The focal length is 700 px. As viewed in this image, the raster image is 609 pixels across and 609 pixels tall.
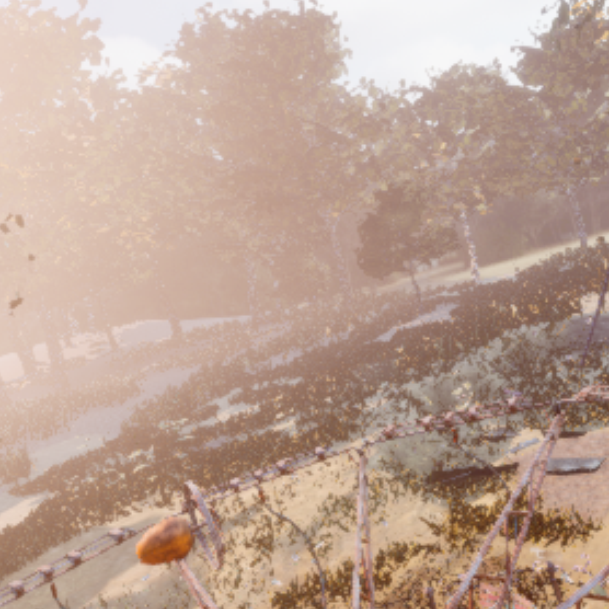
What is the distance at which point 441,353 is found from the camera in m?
29.1

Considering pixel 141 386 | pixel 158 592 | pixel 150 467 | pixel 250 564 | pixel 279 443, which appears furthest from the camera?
pixel 141 386

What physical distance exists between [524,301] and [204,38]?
50.3 metres

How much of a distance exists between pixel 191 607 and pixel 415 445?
8.19 meters

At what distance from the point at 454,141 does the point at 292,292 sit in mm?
21783

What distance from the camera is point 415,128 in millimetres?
62202

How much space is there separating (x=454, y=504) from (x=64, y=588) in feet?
33.1

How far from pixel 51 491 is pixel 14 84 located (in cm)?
4589

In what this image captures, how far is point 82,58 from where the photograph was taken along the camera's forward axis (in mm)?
70438

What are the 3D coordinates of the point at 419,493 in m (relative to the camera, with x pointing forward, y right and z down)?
(16.96, 2.88, 4.59)

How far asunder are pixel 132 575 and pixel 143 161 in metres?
54.1

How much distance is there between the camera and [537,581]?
1164 cm

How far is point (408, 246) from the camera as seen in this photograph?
149 ft

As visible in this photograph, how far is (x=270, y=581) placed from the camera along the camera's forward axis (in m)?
15.5

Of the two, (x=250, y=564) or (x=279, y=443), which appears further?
(x=279, y=443)

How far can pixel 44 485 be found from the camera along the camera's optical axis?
98.7ft

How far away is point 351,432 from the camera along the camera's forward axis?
72.8ft

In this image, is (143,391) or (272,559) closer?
(272,559)

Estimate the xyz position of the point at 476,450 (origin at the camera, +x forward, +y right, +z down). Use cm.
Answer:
(2025, 514, 427)

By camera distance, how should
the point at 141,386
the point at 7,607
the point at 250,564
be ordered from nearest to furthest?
the point at 250,564, the point at 7,607, the point at 141,386

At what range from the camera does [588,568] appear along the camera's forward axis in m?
11.5

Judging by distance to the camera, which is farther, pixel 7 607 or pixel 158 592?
pixel 7 607

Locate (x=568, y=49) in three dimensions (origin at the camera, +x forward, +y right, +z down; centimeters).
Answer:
(5128, 2044, -1967)
